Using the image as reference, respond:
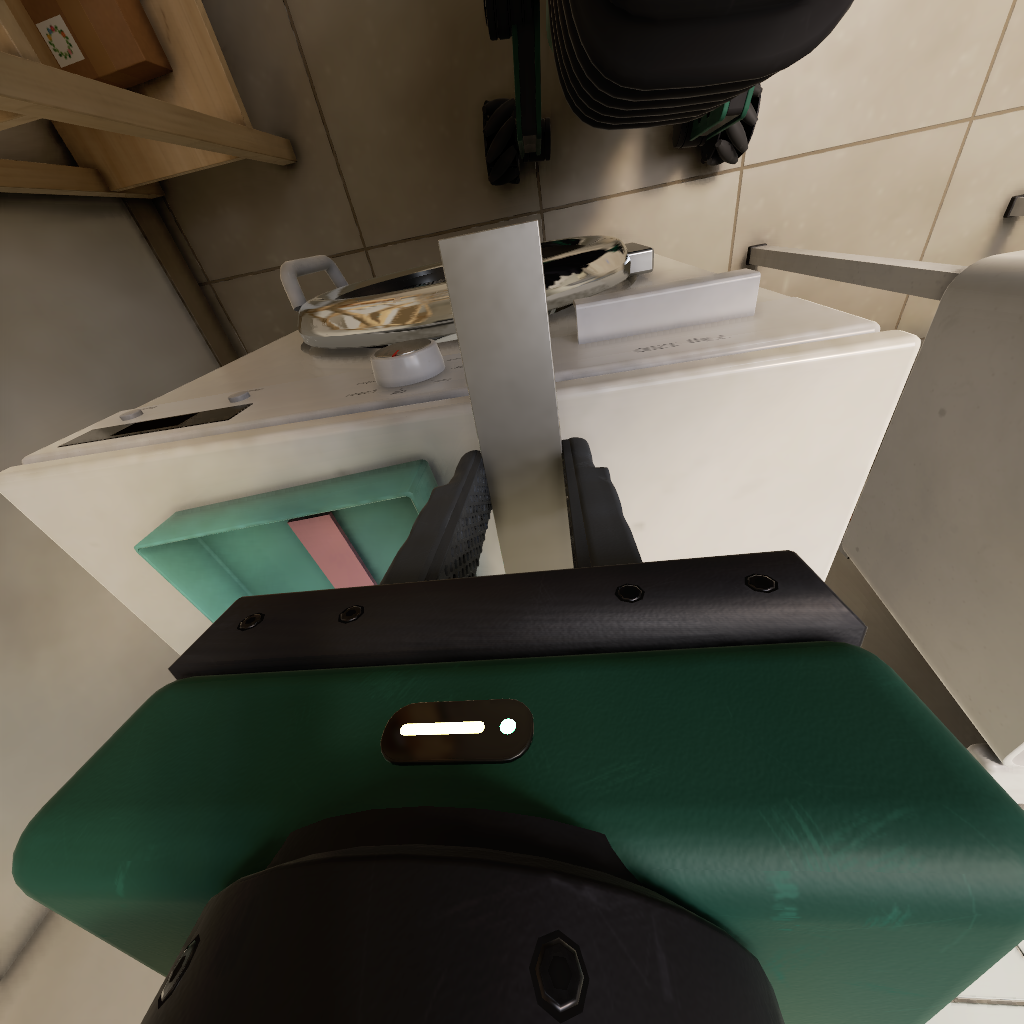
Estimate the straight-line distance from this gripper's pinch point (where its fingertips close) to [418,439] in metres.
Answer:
0.10

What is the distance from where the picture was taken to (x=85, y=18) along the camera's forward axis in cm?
58.8

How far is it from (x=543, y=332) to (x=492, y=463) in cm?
5.5

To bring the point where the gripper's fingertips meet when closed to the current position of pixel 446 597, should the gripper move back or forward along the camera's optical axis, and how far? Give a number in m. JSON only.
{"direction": "back", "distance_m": 0.110}

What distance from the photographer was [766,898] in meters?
0.04

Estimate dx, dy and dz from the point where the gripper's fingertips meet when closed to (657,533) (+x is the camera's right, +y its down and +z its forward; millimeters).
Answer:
(97, 35, 102)

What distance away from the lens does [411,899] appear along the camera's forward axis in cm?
3.0

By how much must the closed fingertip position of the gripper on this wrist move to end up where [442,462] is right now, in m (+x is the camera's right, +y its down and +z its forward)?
(-0.052, -0.012, 0.075)

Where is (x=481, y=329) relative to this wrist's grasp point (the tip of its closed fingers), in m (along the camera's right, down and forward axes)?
(-0.018, -0.047, -0.039)

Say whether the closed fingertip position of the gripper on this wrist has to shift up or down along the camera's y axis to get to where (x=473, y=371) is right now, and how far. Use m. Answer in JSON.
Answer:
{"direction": "up", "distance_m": 0.034}

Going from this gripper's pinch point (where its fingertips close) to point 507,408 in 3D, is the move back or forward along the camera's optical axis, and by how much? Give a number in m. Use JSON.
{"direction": "back", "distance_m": 0.026}

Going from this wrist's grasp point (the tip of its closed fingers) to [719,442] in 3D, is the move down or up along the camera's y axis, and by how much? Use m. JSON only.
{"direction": "up", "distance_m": 0.022}

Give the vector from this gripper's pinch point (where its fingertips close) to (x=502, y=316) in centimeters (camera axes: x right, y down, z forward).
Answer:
(-1.0, -5.0, -4.1)

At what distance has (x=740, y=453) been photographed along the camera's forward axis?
24.6 cm

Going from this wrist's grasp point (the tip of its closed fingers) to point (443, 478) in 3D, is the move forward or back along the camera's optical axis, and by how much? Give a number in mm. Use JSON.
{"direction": "forward", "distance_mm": 82}

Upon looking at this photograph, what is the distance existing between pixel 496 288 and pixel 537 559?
11.5 centimetres

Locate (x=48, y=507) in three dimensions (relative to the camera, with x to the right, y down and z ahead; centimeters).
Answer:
(-34.4, -0.3, 29.8)

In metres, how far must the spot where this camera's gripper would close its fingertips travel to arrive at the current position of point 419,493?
0.08

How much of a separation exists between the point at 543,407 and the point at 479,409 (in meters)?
0.03

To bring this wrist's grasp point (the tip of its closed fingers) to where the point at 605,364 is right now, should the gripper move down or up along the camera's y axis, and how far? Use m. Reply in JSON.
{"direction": "up", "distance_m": 0.071}
